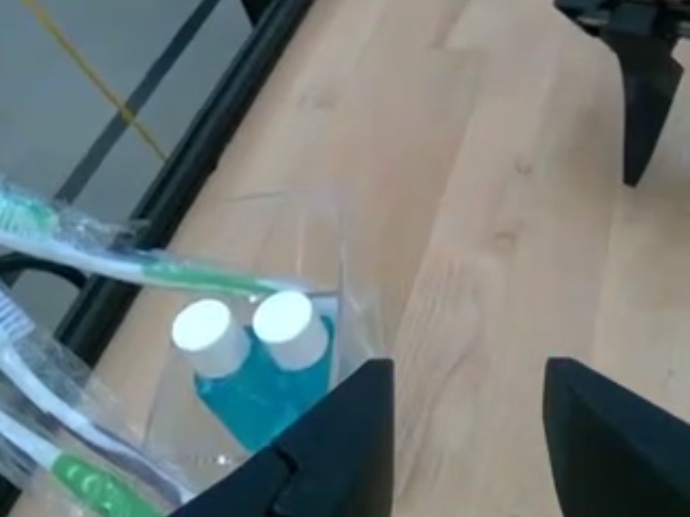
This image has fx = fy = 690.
I'm checking: the station @ <464, 458> further than 550 millimetres from the camera? (yes/no)
Answer:
No.
depth of the point at <353, 7>
Answer:
532 millimetres.
the camera and the point at <193, 43> less than 1600 millimetres apart? (yes/no)
Answer:
No.
In this picture, how far from the camera is the point at <265, 481>?
Answer:
68 millimetres.
How far does the camera sit from the point at <372, 7>?
Answer:
526 millimetres.
Checking: how far is the station @ <464, 458> from the point at <265, 481>?
Answer:
242 millimetres.
Work out how far the point at <20, 372> is from the camera's viewpoint.
Answer:
218 millimetres.
From the point at <193, 43>, how far is the point at <372, 7>?
Answer:
1766 millimetres.
